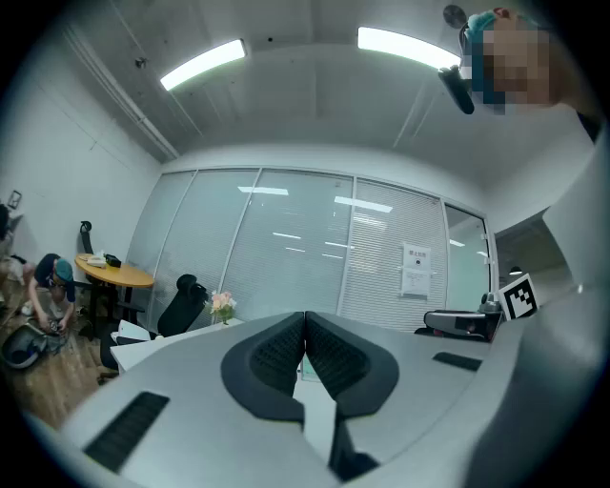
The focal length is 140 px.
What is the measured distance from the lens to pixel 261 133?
6.262 ft

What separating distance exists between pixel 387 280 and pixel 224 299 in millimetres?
1328

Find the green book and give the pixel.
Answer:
[308,371]

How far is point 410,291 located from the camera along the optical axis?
1.18 metres

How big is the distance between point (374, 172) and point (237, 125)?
8.153 feet

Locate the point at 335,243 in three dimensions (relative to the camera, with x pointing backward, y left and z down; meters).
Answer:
(-1.355, -0.297, 0.003)

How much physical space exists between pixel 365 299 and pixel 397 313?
360 millimetres

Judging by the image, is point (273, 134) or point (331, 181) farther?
point (273, 134)

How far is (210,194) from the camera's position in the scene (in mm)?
1637

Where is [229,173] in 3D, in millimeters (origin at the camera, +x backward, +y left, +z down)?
(-1716, 1018, -937)

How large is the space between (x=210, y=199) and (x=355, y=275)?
1.91 meters

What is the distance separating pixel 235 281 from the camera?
51.40 inches

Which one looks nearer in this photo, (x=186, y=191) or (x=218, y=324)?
(x=218, y=324)

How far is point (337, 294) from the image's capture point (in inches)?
48.15

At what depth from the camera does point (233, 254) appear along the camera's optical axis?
1.39 metres

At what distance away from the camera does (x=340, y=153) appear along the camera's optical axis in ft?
5.49

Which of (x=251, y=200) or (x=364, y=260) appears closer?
(x=364, y=260)

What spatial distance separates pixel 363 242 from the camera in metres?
1.35
